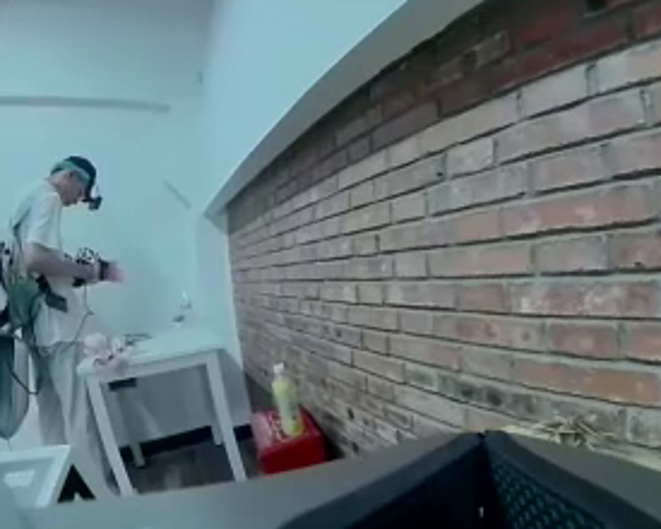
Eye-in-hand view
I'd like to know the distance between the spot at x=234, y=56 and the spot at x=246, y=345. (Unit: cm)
150.9 centimetres
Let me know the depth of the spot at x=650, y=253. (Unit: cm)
30.0 centimetres
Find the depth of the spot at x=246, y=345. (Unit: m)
2.250 metres
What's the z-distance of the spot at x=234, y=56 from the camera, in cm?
157.1 centimetres
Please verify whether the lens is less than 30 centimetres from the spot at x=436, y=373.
no
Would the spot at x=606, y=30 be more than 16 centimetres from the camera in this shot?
yes
